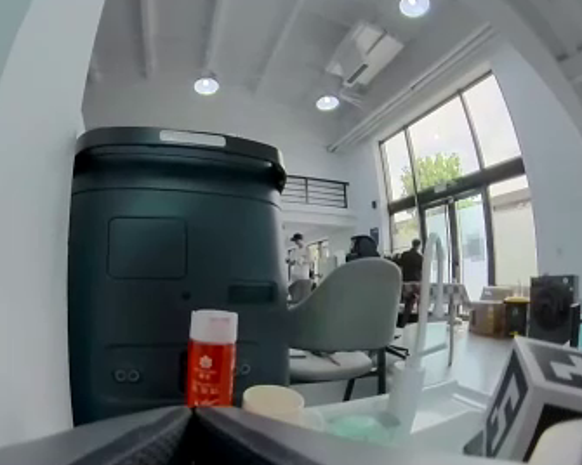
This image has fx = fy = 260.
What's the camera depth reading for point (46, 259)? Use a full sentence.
As far as I can tell, point (46, 259) is 24.0 centimetres from the camera.
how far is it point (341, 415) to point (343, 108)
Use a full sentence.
A straight line from point (341, 415) to point (343, 108) would be 732.7 centimetres long.
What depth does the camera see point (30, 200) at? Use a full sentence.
Seen from the camera, point (30, 200) lies at a depth of 20.7 centimetres.
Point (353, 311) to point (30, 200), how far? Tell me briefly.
Straight-line distance, point (353, 311) to point (30, 200): 77.7 centimetres.
